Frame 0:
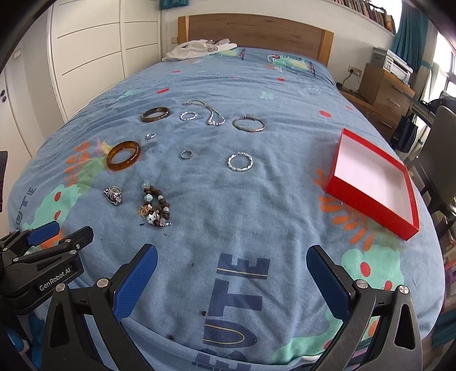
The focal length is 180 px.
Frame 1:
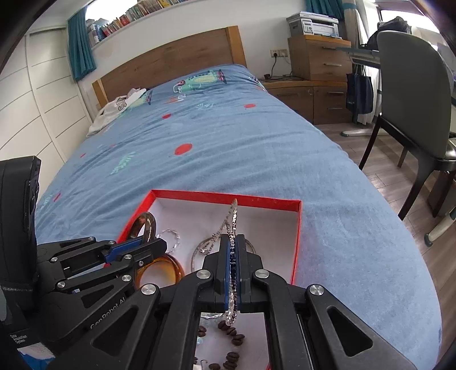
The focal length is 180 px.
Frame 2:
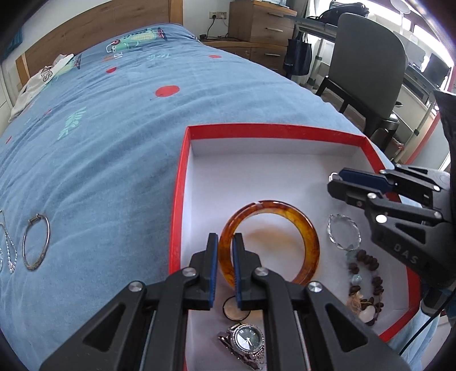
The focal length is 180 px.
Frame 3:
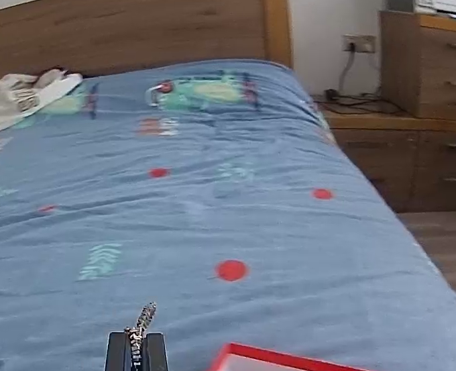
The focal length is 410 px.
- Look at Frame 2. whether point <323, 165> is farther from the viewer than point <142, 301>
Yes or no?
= yes
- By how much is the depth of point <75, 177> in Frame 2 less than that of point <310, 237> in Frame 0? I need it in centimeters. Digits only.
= 6.0
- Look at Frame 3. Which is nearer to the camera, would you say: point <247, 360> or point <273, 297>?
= point <247, 360>
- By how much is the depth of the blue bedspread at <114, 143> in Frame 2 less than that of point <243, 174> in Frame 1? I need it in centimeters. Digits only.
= 8.8
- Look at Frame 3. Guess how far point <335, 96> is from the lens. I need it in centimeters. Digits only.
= 179.9
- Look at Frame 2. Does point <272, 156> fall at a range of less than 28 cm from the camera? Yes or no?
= yes
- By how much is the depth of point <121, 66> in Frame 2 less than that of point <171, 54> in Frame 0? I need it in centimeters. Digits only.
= 66.1
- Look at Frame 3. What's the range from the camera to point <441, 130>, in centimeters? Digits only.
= 158.1
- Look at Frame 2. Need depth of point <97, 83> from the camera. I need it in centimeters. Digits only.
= 31.6
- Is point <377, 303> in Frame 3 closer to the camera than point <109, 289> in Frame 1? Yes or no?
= no
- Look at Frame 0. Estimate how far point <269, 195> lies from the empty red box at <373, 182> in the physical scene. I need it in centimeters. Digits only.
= 24.5
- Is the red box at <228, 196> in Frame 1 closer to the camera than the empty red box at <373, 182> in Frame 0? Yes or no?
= yes
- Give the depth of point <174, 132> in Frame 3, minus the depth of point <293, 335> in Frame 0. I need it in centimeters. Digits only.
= 102.8
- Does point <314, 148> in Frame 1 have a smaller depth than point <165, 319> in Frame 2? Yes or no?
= no
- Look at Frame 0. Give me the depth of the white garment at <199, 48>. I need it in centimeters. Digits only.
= 104.4
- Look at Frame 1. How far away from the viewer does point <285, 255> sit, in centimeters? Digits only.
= 16.0
